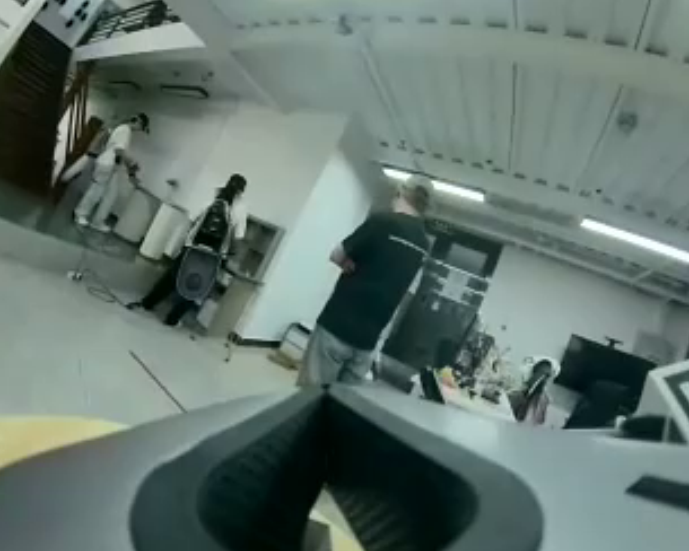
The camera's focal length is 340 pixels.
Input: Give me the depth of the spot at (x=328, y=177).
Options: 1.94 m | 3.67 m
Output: 3.67 m
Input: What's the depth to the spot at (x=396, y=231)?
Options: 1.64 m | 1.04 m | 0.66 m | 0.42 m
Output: 1.64 m
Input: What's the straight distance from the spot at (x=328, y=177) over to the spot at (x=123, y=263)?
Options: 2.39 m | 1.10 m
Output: 2.39 m
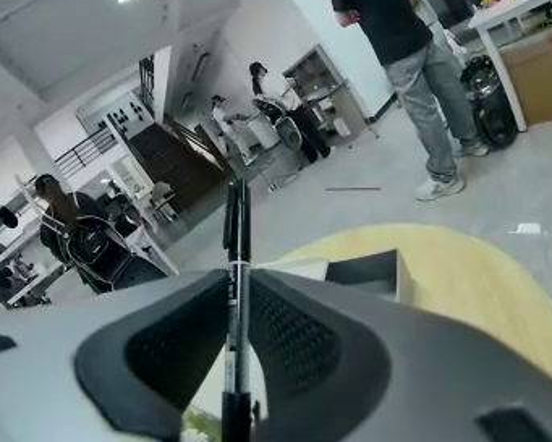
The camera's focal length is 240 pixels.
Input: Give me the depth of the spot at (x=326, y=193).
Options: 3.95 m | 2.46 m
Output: 2.46 m
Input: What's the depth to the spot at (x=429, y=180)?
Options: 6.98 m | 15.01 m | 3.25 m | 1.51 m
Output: 1.51 m
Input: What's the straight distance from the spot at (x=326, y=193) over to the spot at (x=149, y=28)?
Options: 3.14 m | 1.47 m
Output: 3.14 m
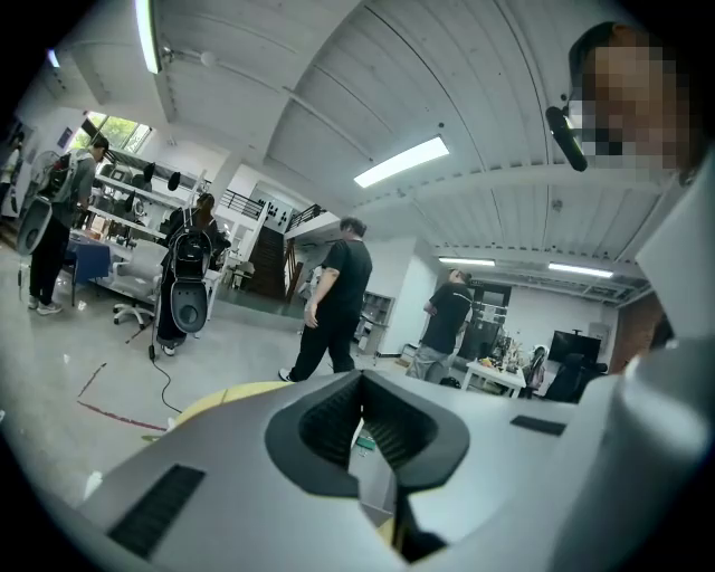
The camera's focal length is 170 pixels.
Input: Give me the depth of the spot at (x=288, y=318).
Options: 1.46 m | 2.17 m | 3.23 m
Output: 3.23 m
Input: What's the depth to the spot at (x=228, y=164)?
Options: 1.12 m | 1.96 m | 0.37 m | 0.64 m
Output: 1.96 m
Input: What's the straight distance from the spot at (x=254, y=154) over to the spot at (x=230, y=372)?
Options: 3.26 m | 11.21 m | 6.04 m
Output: 3.26 m
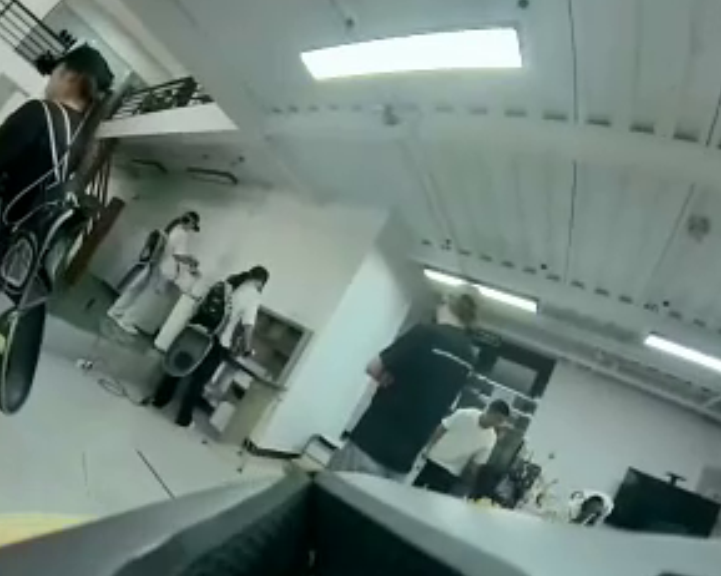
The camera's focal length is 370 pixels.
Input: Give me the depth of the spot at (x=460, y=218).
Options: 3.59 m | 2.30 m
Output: 3.59 m
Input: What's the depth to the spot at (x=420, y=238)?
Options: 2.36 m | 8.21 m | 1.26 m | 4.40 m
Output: 4.40 m
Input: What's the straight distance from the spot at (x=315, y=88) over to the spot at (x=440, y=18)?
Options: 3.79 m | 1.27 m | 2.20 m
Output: 1.27 m
